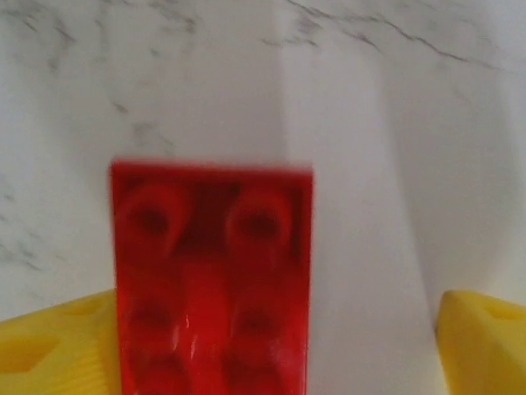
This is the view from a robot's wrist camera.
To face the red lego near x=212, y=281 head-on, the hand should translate 1.4 cm left and 1.7 cm up.
